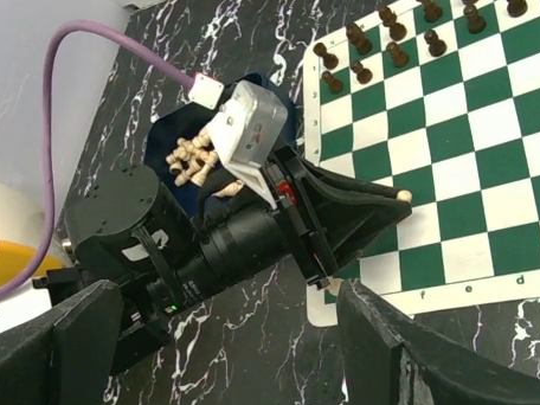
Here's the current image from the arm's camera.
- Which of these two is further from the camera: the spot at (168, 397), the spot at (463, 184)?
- The spot at (168, 397)
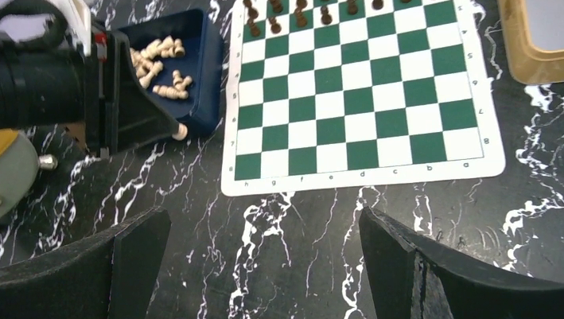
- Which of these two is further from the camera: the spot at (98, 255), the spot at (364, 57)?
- The spot at (364, 57)
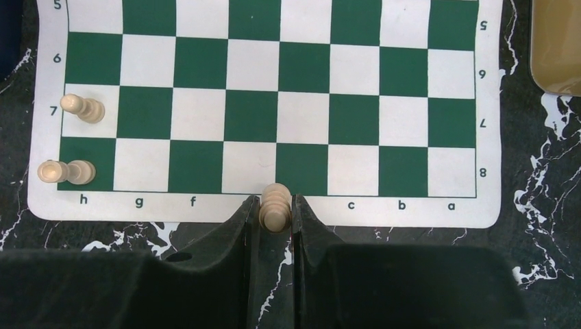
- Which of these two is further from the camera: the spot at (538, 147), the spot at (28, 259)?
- The spot at (538, 147)
